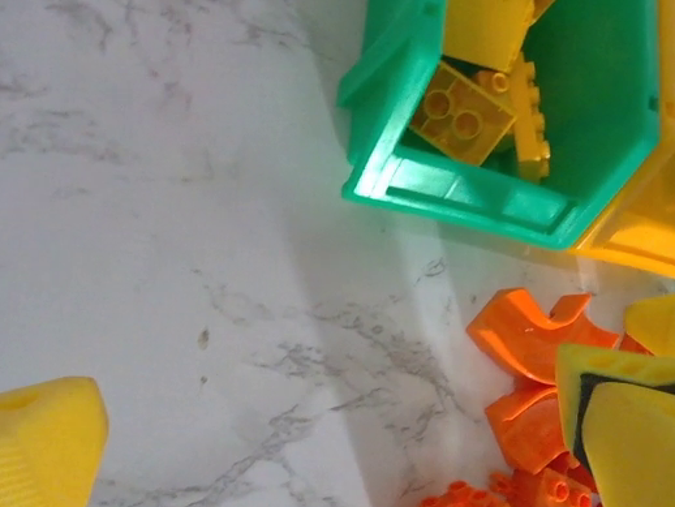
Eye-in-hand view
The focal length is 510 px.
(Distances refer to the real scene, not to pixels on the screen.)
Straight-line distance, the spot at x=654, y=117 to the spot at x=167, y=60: 20.9 centimeters.
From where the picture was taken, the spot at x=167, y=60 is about 21.5 centimeters away.
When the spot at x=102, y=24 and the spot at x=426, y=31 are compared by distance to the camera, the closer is the spot at x=426, y=31.
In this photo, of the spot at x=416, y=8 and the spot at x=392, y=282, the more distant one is the spot at x=392, y=282.
